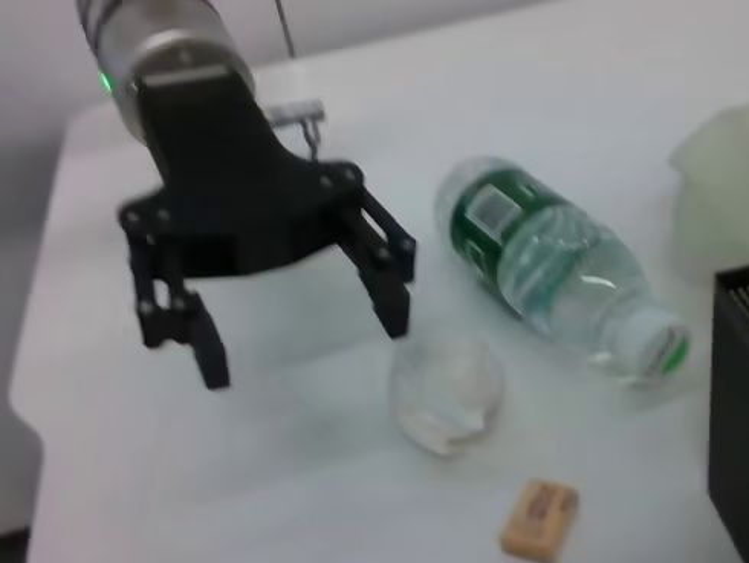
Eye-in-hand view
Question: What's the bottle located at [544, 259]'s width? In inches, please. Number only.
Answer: 2

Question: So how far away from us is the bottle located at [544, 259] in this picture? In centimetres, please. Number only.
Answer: 44

